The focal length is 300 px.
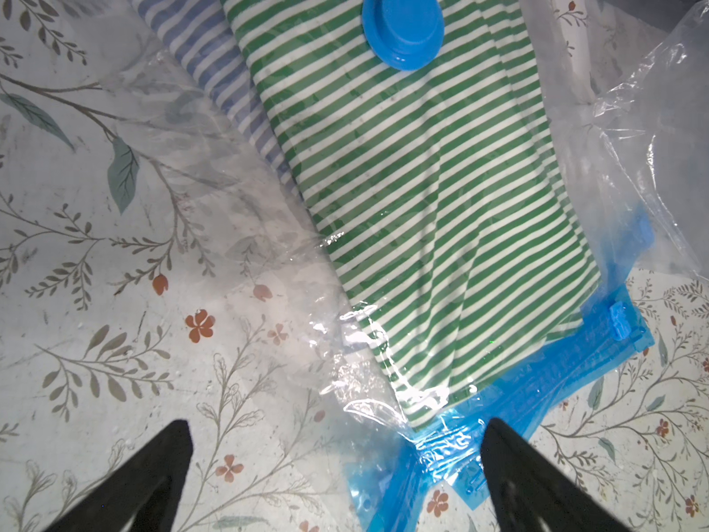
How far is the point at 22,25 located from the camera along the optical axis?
0.489ft

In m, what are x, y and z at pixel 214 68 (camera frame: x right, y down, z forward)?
(-0.089, -0.116, 0.181)

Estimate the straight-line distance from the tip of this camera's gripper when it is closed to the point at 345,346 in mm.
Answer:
102

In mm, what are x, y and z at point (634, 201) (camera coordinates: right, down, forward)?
(272, -59, 309)

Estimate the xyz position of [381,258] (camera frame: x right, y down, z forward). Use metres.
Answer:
(0.016, -0.004, 0.187)

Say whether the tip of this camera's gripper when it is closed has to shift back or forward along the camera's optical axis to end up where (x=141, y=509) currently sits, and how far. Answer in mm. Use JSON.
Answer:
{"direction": "back", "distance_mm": 25}

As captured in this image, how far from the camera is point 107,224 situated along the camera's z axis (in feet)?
0.514

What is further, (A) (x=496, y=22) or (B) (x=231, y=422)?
(A) (x=496, y=22)

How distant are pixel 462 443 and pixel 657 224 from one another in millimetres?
300

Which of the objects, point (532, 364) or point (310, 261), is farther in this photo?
point (532, 364)

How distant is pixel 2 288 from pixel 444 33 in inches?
11.01

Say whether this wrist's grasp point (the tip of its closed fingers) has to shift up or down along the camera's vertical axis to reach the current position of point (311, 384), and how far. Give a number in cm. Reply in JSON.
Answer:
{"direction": "down", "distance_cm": 2.1}

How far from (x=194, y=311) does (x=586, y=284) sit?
0.922ft

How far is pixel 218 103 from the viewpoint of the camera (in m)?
0.181

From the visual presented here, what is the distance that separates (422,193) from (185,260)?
150 millimetres

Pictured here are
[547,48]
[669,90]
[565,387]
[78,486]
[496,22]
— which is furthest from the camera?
[669,90]

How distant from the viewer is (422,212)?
0.193 meters

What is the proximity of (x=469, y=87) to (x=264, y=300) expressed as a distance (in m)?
0.187

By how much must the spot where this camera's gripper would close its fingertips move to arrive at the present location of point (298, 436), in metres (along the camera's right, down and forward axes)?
(-0.029, 0.049, 0.089)

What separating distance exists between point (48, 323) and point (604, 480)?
1.368 ft

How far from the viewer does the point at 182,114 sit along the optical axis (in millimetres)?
174

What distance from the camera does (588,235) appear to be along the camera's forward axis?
0.282 meters

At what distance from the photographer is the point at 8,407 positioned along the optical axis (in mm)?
137

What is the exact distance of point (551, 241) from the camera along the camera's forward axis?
8.97 inches

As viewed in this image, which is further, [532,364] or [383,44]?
[532,364]

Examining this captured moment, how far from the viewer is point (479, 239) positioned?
0.682ft

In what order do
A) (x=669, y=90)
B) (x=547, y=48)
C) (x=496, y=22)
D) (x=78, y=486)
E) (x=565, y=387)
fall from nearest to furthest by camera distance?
(x=78, y=486)
(x=496, y=22)
(x=565, y=387)
(x=547, y=48)
(x=669, y=90)
